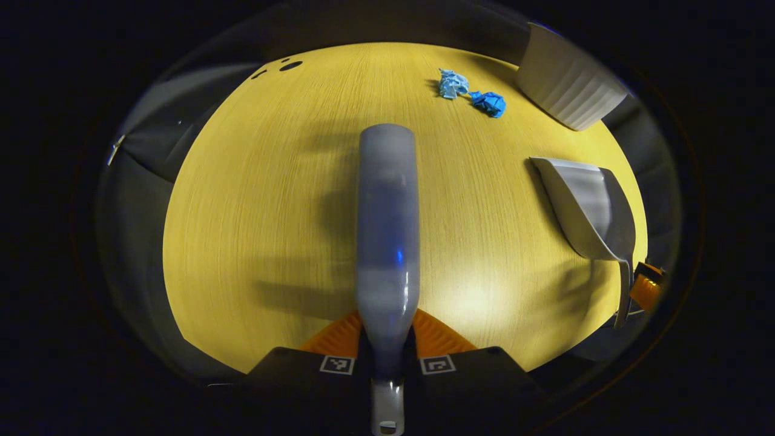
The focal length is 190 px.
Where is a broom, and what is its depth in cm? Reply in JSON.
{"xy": [388, 224], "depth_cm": 10.8}
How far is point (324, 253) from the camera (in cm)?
15.7
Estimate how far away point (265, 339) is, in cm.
13.5
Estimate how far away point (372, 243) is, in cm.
10.7
